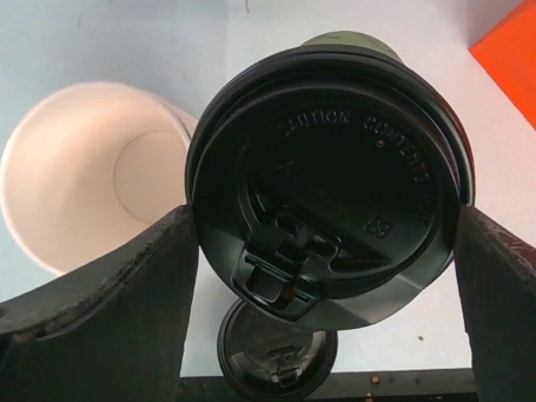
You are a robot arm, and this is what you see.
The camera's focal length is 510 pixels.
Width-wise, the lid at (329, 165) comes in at 82 mm.
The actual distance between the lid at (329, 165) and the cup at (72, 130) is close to 151 mm.
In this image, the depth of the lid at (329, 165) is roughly 138 mm.
